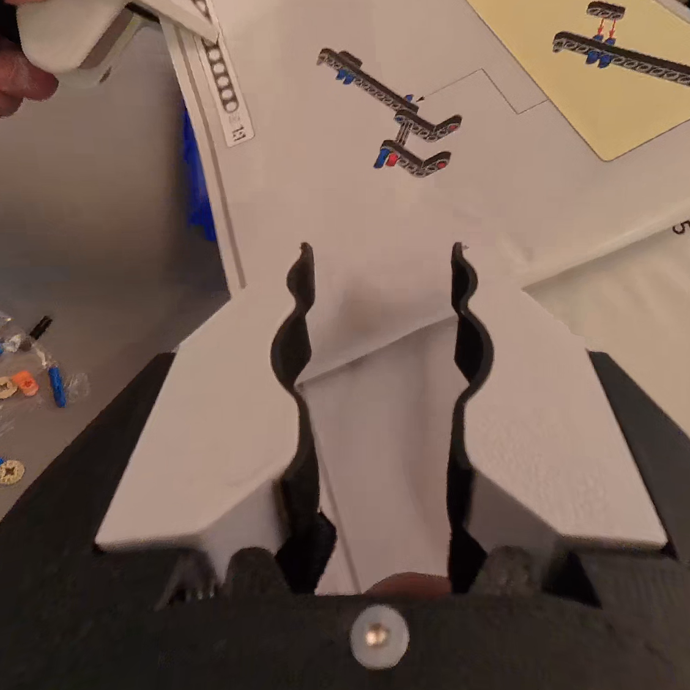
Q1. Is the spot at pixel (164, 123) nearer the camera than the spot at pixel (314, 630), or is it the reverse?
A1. the spot at pixel (314, 630)

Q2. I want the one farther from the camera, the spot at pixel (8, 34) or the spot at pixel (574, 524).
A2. the spot at pixel (8, 34)

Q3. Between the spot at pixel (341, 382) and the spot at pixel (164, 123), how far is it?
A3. 344 millimeters

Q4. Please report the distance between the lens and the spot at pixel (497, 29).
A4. 187 millimeters

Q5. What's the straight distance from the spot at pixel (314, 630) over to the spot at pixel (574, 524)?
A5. 35 millimeters

